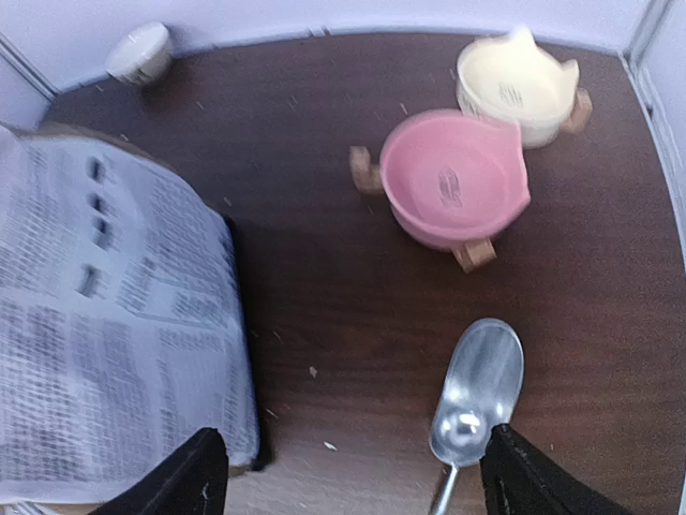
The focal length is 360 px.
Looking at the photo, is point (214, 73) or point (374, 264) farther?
point (214, 73)

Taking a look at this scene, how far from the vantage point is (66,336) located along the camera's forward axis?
142 mm

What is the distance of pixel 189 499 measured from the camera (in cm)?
6.7

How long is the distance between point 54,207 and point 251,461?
0.246 metres

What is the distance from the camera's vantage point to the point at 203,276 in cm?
25.0

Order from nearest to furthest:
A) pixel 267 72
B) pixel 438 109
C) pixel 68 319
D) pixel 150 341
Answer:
pixel 68 319 → pixel 150 341 → pixel 438 109 → pixel 267 72

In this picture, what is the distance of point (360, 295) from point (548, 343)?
0.178 meters

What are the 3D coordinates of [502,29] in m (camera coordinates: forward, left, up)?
(0.435, -0.228, 0.335)

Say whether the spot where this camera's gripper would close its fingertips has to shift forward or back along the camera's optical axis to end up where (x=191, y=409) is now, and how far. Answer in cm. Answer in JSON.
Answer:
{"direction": "forward", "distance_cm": 10.7}

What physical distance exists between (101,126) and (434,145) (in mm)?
544

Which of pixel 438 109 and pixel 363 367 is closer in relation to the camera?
pixel 363 367

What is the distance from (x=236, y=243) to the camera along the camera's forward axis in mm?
369

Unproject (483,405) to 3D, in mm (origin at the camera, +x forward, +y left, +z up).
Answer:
(236, -98, -108)

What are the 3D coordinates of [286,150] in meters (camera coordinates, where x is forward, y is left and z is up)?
(0.399, 0.071, 0.119)

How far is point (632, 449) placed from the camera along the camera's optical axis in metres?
0.234

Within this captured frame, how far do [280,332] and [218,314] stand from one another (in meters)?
0.086

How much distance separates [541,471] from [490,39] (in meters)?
0.528

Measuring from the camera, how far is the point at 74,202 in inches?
6.42

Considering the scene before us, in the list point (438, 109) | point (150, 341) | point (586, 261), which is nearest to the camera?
point (150, 341)

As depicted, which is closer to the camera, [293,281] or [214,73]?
[293,281]

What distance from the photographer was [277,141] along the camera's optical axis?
408mm

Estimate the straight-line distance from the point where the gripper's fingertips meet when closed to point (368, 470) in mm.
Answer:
225

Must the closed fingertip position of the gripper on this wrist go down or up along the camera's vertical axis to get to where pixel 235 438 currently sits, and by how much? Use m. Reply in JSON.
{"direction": "down", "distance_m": 0.080}

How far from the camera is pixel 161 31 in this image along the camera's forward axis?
46.4 centimetres

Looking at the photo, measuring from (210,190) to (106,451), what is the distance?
0.316 metres

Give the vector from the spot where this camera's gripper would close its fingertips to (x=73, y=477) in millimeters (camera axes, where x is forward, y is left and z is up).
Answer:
(27, 137, -54)

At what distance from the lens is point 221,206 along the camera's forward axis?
0.388 m
